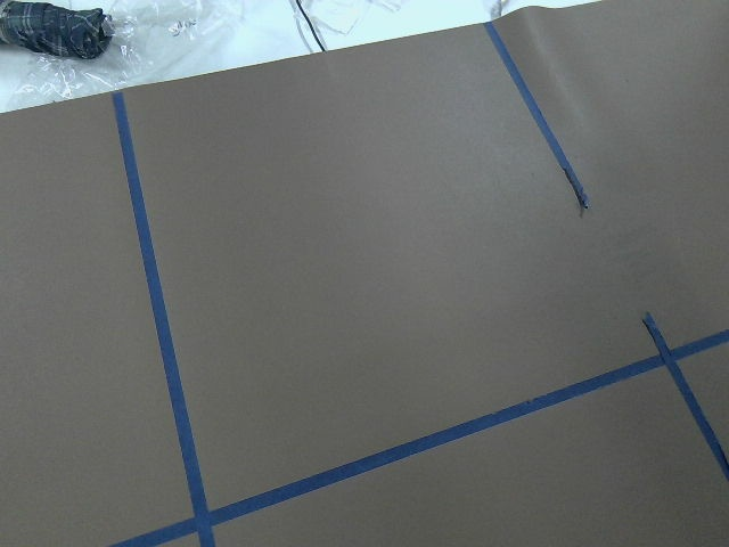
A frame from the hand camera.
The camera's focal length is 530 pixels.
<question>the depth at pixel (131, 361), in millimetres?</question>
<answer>420mm</answer>
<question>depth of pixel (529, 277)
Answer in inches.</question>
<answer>18.9in</answer>
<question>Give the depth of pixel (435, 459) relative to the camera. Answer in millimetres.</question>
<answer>412mm</answer>
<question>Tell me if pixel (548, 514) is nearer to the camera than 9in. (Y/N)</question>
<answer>N</answer>
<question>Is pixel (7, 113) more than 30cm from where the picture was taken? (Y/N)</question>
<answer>Y</answer>
